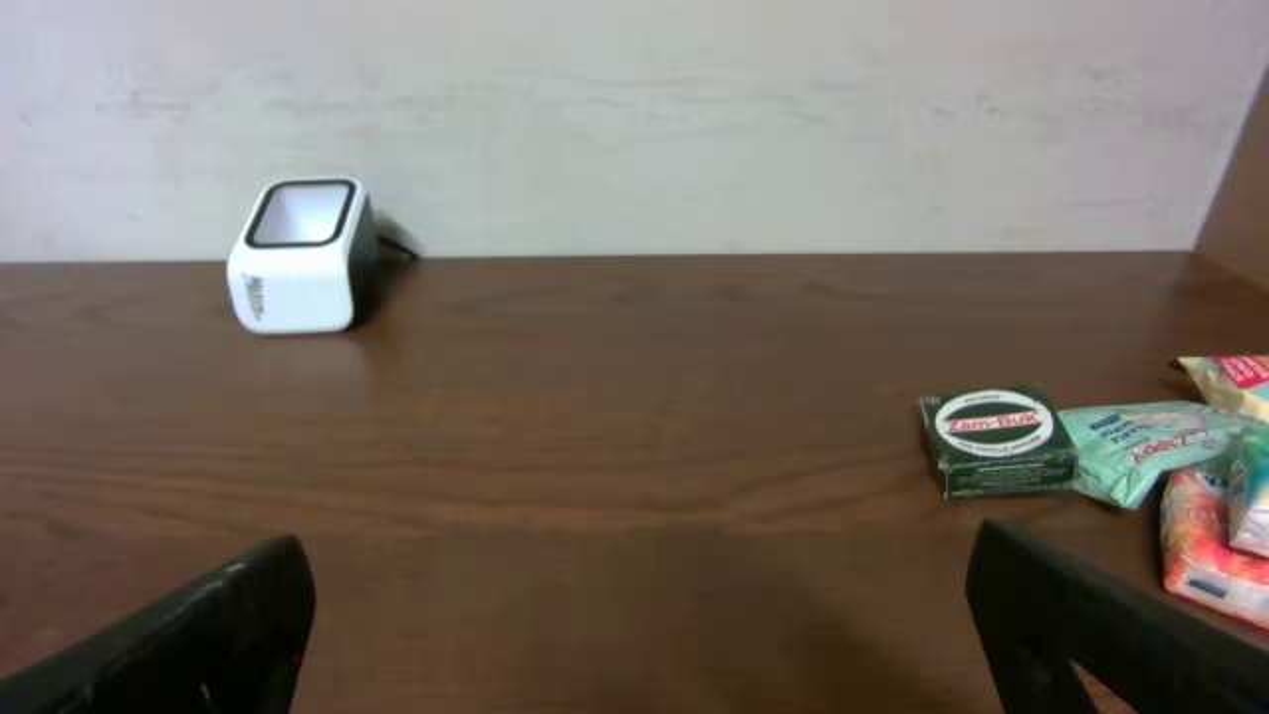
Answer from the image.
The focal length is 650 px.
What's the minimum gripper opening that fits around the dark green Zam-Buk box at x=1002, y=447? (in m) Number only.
0.070
